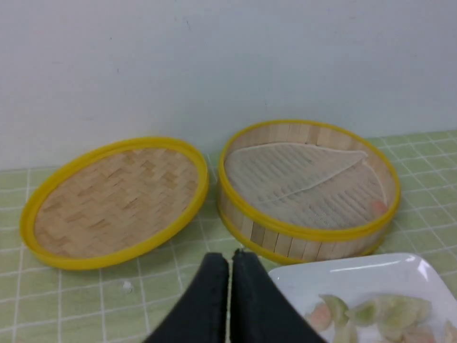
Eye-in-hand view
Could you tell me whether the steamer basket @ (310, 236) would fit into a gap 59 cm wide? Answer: Yes.
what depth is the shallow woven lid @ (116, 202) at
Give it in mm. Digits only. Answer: 614
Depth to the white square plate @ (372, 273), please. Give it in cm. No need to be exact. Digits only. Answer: 55
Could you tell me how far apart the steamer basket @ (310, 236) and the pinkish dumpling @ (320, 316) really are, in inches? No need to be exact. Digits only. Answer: 4
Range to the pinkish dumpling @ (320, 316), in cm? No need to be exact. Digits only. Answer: 50
